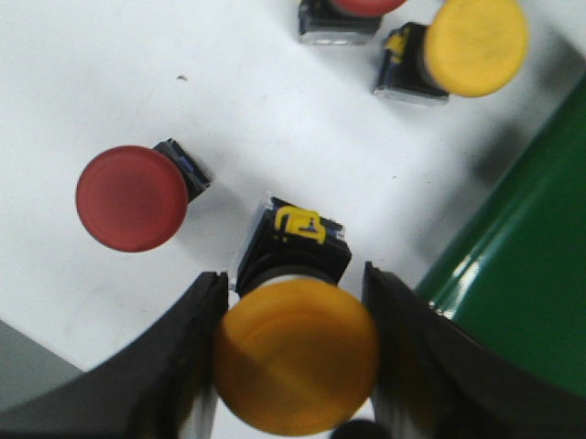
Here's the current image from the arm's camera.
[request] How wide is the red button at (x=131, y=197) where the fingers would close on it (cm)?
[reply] About 3.8 cm.
